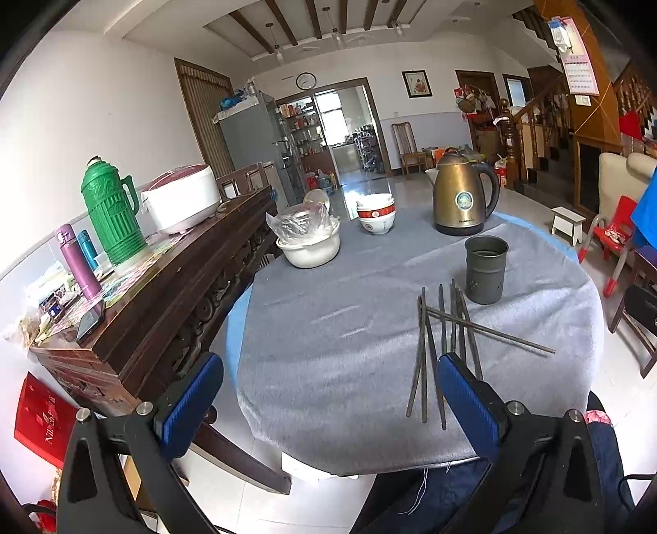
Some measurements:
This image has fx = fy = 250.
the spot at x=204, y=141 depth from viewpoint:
221.3 centimetres
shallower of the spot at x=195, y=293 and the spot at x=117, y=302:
the spot at x=117, y=302
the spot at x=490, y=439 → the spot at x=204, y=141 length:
303.1 centimetres
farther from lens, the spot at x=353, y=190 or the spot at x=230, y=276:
the spot at x=353, y=190
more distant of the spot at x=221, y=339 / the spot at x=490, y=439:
the spot at x=221, y=339
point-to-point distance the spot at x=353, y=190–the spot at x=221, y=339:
400.3 centimetres
